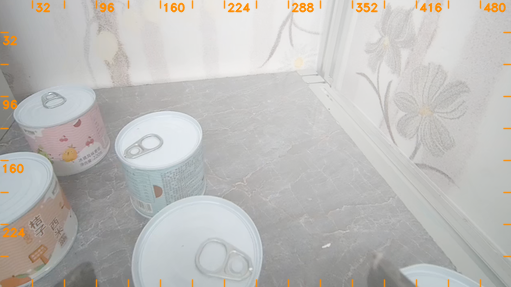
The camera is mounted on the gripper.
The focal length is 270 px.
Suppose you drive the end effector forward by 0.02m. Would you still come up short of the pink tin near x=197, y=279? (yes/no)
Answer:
Yes.
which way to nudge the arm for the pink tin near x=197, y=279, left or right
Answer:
My answer: left.
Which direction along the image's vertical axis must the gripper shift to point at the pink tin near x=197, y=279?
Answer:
Down from the camera's view.
